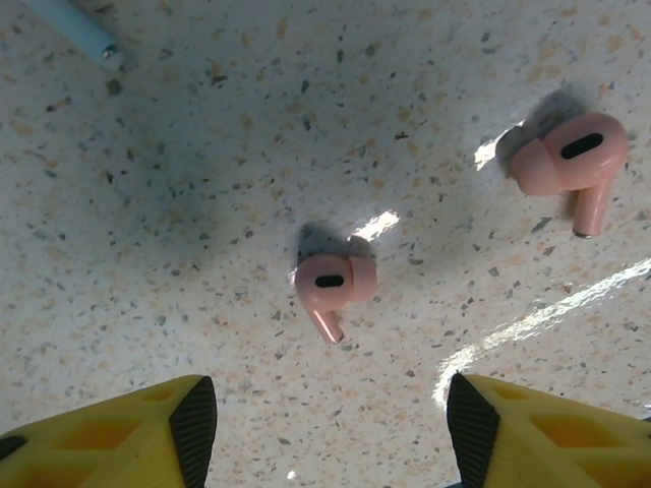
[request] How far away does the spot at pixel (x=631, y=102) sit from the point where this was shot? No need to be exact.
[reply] In camera coordinates, the spot at pixel (x=631, y=102) has a depth of 9 cm.
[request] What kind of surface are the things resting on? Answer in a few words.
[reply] A shiny, speckled, terrazzo-like surface
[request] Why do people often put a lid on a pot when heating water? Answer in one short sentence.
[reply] A lid keeps heat in so the water boils sooner.
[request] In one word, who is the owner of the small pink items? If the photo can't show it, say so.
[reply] Unknown
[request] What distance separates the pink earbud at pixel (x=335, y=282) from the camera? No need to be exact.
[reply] In this image, the depth of the pink earbud at pixel (x=335, y=282) is roughly 10 cm.
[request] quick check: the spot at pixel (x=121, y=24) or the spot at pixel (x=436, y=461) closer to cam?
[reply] Out of the spot at pixel (x=121, y=24) and the spot at pixel (x=436, y=461), closest to the camera is the spot at pixel (x=121, y=24).
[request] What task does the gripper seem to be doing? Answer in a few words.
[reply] Possibly picking up a pink earbud
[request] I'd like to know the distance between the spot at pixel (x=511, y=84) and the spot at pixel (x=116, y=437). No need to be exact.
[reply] The spot at pixel (x=511, y=84) and the spot at pixel (x=116, y=437) are 11 cm apart.
